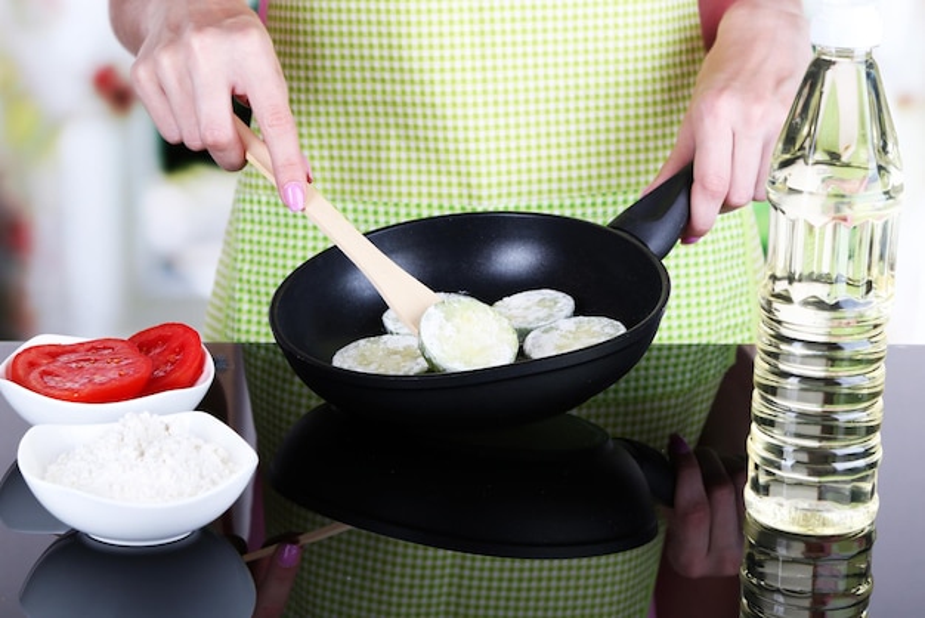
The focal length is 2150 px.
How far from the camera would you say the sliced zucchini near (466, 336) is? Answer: Approximately 1.29m
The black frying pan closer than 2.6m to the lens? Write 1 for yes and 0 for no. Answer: 1
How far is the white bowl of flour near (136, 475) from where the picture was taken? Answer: Approximately 1.15m
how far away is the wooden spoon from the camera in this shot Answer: Approximately 1.38m
